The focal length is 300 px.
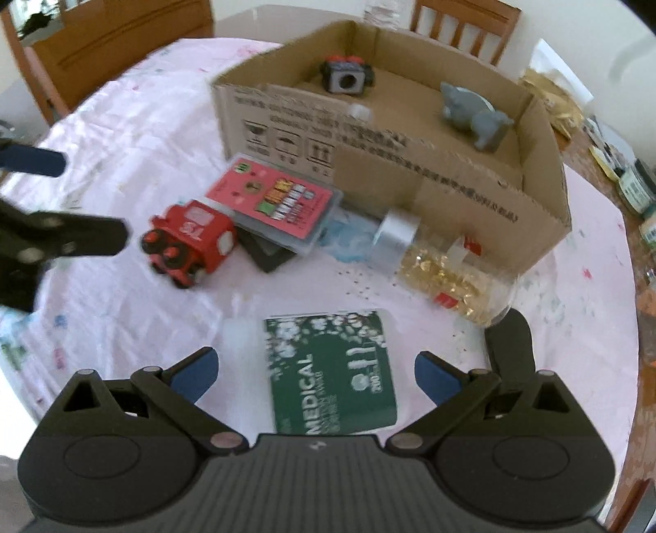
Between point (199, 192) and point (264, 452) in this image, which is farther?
point (199, 192)

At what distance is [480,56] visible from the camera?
2.599 feet

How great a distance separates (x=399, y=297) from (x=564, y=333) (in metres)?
0.154

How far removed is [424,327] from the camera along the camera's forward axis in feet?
0.606

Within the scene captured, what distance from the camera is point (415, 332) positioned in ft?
0.600

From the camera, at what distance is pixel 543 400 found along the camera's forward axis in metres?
0.067

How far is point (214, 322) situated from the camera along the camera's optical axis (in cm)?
17.6

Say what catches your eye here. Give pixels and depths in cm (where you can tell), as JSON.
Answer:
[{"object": "pink card case", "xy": [275, 205], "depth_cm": 19.2}, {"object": "green MEDICAL pack", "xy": [328, 369]}, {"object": "cardboard box", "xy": [451, 185], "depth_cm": 15.6}, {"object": "red toy train", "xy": [189, 242], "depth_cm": 16.7}]

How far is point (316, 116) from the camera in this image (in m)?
0.158

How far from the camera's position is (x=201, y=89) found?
28.0 cm

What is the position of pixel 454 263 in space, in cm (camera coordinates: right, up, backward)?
(7.9, 1.0, -16.2)

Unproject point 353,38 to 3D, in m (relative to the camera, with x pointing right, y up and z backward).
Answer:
(0.045, 0.303, -0.290)

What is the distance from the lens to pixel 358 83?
25.0cm

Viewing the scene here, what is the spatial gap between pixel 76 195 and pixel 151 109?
13.1 cm

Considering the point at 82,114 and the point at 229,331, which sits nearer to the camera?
the point at 229,331

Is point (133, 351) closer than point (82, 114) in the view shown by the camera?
Yes

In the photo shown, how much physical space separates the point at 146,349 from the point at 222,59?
382mm

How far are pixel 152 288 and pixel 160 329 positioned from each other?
30 mm
